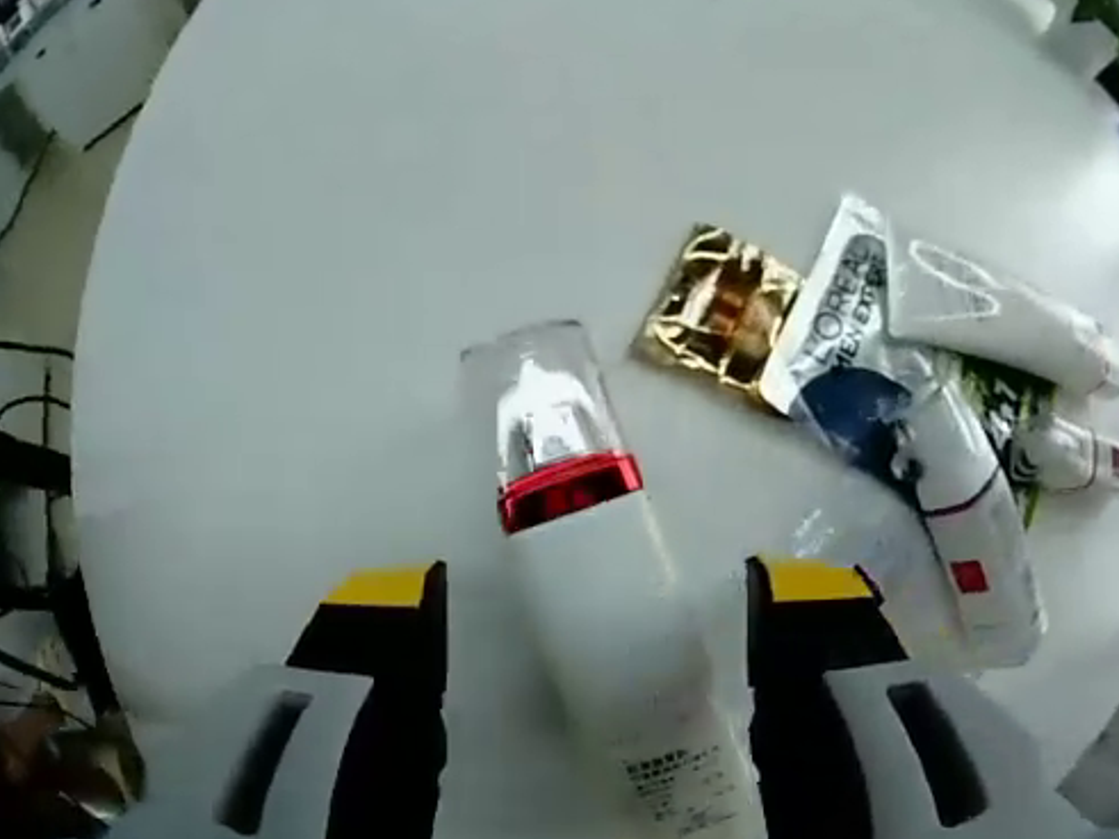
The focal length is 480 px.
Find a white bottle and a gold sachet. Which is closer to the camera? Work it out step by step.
White bottle: at (614, 641), depth ≈ 9.7 cm
Gold sachet: at (721, 313), depth ≈ 16.6 cm
Compare the depths: 9.7 < 16.6
Answer: white bottle
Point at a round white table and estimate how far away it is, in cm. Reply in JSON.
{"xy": [420, 140], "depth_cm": 19.6}
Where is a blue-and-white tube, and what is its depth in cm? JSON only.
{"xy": [835, 311], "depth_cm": 16.8}
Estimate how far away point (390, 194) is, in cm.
18.5
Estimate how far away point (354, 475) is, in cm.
14.5
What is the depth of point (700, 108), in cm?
20.8
